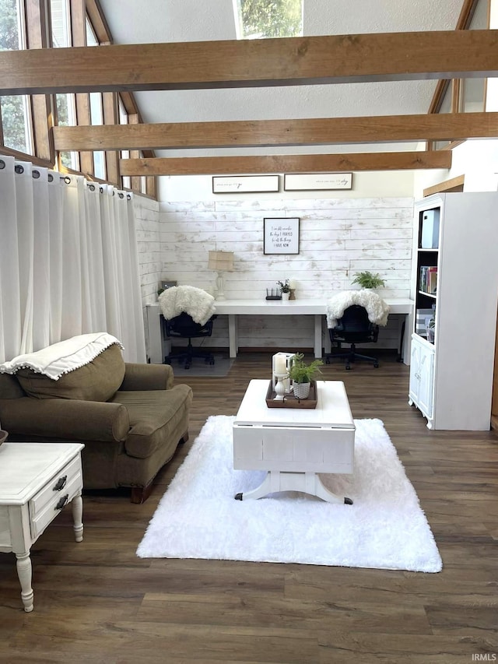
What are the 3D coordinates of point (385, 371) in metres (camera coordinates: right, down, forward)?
(1.61, 0.47, 6.28)

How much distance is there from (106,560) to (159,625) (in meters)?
0.56

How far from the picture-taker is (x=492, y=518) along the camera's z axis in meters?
2.89

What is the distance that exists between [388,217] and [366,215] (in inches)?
11.8

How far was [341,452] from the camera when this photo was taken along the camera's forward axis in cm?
296

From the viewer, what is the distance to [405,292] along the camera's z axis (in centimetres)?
715

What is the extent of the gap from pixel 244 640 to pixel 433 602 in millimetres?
805

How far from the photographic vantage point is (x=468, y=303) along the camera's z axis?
409 centimetres

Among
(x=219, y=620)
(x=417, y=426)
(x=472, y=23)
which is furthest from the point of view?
(x=472, y=23)

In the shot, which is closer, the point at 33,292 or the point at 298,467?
the point at 298,467

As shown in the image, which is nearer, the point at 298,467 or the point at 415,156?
the point at 298,467

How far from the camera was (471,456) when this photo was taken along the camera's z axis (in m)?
3.72

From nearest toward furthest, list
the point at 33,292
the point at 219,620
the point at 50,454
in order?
the point at 219,620, the point at 50,454, the point at 33,292

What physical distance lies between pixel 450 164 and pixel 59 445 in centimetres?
501

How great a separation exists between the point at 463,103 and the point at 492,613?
520cm

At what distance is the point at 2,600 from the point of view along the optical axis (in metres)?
2.26

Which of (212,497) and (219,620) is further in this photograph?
(212,497)

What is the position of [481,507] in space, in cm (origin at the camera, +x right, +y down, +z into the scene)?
(131, 99, 300)

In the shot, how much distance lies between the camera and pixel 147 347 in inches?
262

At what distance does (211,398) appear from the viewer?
17.2ft

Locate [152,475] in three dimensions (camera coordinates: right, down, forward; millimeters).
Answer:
(-577, 853, 3170)

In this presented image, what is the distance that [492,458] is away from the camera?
145 inches

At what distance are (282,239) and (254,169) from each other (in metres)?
1.61
